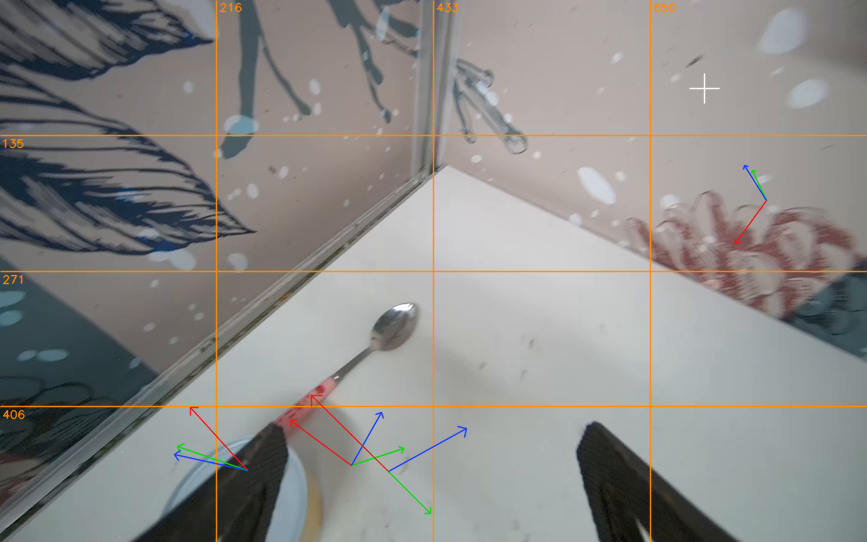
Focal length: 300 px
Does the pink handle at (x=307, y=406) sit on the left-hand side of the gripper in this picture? yes
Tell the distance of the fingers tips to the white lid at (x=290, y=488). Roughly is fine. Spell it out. five inches
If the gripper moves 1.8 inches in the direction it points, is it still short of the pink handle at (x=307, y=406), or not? yes
